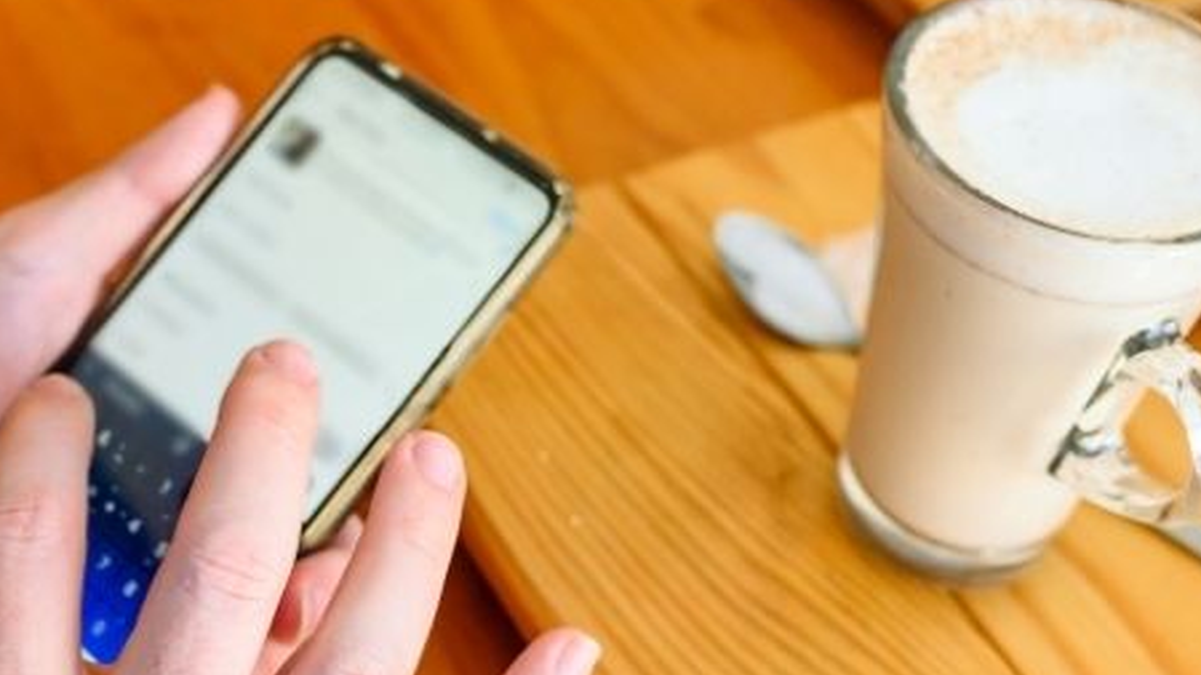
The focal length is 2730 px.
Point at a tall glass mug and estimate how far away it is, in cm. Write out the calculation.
Position in the image: (1052, 270)
Edges: (967, 574), (1127, 4)
Apparent span = √((1127 - 967)² + (574 - 4)²) = 592 px
Actual span ≈ 11.7 cm
Distance = focal length · actual span / apparent span = 2730 · 11.7 / 592 = 54.0 cm
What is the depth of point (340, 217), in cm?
60.9
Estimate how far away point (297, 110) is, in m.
0.626
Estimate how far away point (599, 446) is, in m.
0.601
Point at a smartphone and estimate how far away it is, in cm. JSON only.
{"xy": [300, 265], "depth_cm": 60.7}
